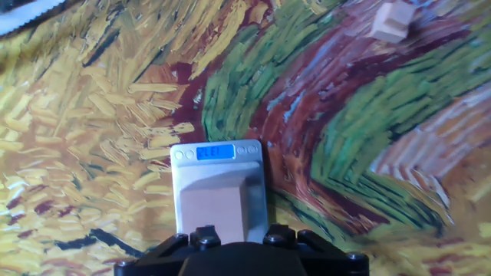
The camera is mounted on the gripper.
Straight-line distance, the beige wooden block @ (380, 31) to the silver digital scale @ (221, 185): two hundred twenty-one millimetres.
